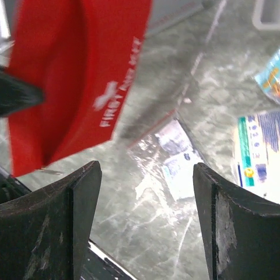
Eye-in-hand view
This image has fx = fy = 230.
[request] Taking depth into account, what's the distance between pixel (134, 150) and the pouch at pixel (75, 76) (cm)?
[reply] 15.6cm.
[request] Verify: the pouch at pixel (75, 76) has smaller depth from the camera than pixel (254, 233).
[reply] No.
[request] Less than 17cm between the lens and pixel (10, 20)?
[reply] No.
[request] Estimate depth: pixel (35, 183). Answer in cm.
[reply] 42.4cm.
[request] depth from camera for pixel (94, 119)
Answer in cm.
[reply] 24.3cm.
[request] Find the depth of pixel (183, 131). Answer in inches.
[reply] 11.7in.
